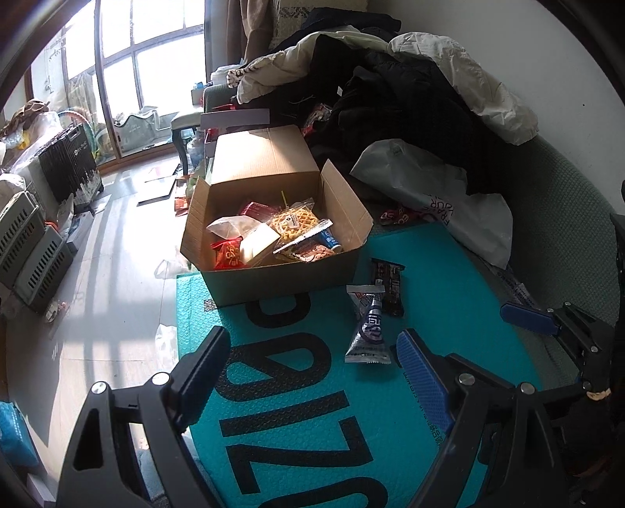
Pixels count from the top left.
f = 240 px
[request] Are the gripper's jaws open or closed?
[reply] The gripper is open, with a wide gap between its jaws.
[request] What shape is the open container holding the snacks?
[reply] It is a rectangular box with its flaps folded open.
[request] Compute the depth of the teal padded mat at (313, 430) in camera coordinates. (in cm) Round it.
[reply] 25 cm, roughly.
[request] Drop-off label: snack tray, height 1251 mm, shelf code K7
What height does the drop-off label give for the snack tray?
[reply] The label gives a height of 1251 mm.
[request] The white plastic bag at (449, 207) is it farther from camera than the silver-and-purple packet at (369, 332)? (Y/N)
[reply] Y
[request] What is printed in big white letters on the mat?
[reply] The big letters on the mat are black, not white, and they include an O, a Z and an I.
